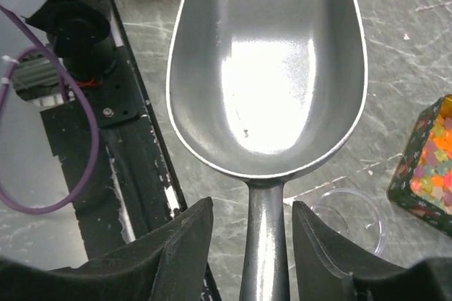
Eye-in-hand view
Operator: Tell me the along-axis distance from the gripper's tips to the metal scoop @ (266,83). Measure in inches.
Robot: About 2.2 in along the axis.
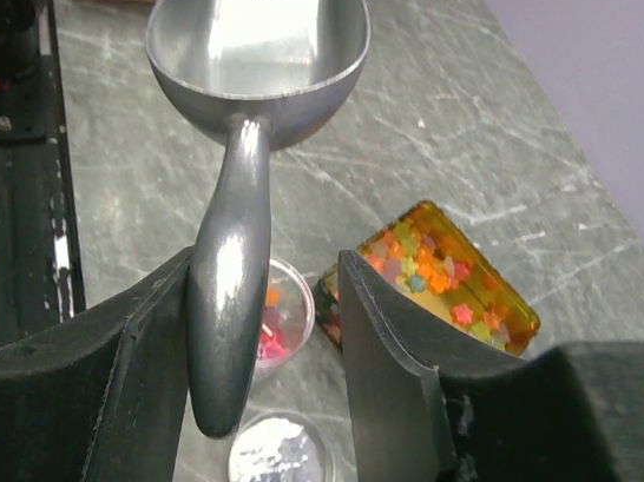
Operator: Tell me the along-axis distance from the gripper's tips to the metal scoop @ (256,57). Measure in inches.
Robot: About 3.8 in along the axis.
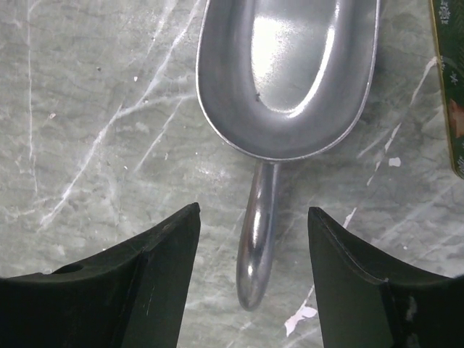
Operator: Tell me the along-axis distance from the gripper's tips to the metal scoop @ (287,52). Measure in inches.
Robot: About 3.3 in along the axis.
